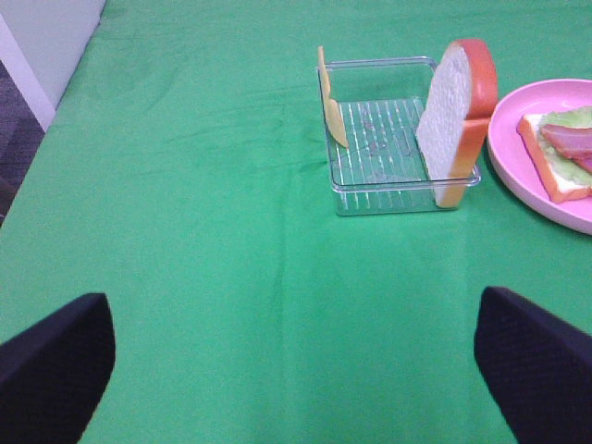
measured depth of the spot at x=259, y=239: 43.2 cm
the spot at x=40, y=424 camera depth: 8.8 cm
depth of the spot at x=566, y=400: 8.6 cm
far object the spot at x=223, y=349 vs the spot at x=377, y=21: the spot at x=377, y=21
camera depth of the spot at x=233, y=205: 46.0 cm
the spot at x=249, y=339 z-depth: 37.1 cm
